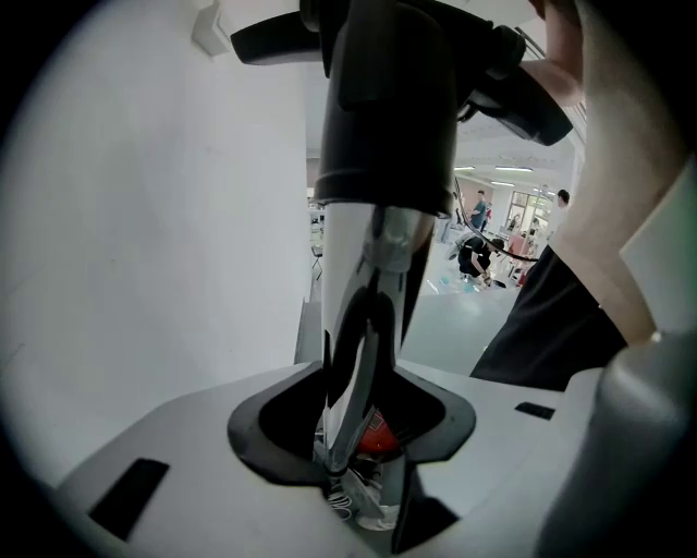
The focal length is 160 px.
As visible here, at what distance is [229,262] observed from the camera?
1.141ft

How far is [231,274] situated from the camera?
14.14 inches

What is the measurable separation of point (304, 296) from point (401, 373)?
1.602 metres

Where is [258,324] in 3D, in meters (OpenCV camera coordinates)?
(-0.304, 0.152, 0.504)

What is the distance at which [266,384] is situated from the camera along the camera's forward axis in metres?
0.068

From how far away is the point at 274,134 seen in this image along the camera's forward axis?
1.941 feet

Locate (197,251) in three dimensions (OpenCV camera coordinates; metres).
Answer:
(-0.277, -0.051, 0.237)

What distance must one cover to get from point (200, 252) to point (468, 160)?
6621mm

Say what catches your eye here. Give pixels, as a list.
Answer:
- black collar (387,97)

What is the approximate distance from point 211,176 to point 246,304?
0.343m

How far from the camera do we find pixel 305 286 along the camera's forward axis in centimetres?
167.2

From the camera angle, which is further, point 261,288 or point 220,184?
point 261,288

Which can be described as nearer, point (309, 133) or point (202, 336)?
point (202, 336)

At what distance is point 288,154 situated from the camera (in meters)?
0.878

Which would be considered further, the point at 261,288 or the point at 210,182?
the point at 261,288

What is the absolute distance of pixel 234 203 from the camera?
0.359 metres

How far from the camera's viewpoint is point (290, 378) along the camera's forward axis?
0.250ft

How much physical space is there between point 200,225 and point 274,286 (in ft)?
1.626
